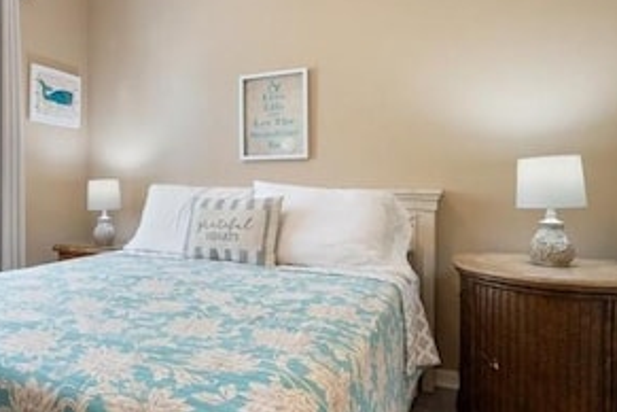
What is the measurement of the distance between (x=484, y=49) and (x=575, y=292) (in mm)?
1284

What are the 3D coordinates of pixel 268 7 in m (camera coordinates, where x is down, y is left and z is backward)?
(-1.23, 0.29, -3.02)

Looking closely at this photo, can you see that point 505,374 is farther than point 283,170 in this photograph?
No

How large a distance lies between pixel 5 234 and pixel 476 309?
2.50 metres

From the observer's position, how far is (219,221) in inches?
94.0

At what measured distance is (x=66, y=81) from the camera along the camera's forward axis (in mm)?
3213

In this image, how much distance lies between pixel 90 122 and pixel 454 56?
2.50 meters

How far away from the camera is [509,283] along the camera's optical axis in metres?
2.09

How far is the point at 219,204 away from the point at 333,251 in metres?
0.60

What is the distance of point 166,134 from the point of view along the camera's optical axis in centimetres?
328

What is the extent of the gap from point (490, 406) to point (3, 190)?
2.68 m

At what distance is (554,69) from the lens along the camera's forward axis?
2627 mm

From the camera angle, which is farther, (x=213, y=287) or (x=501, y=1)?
(x=501, y=1)

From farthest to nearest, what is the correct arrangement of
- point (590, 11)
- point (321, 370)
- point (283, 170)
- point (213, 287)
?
point (283, 170)
point (590, 11)
point (213, 287)
point (321, 370)

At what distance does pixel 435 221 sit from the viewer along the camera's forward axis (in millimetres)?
2741

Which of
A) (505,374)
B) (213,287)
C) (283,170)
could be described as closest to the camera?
(213,287)

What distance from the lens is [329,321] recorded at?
4.79ft

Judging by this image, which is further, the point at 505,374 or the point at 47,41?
the point at 47,41

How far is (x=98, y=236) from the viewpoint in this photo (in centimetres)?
314

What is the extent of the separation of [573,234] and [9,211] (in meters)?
2.96

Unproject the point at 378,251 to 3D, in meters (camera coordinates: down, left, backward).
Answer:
(0.20, -0.27, -2.41)

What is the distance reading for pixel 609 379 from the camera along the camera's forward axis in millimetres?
2019

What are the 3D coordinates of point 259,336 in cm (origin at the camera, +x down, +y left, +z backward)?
(33, 14, -127)
